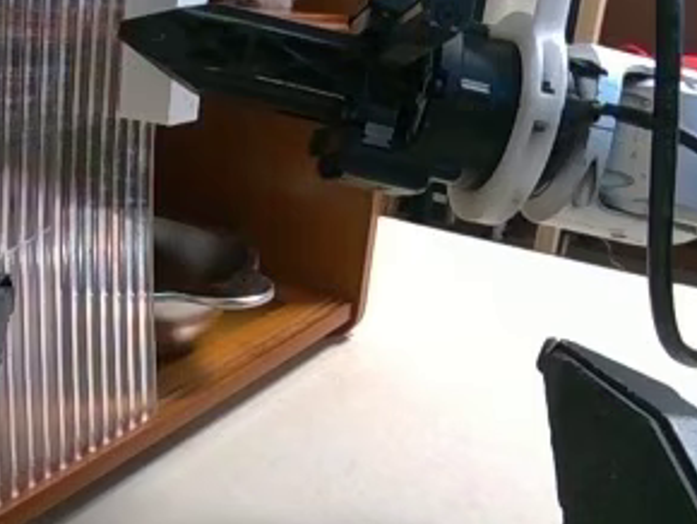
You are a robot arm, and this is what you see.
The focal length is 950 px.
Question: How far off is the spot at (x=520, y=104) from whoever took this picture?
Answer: about 11.6 inches

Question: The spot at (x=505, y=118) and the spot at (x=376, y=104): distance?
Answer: about 1.6 inches

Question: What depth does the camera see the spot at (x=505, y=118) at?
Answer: about 11.6 inches

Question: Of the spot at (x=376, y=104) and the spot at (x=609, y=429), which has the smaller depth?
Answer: the spot at (x=609, y=429)

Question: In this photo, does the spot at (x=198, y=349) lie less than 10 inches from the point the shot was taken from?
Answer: no

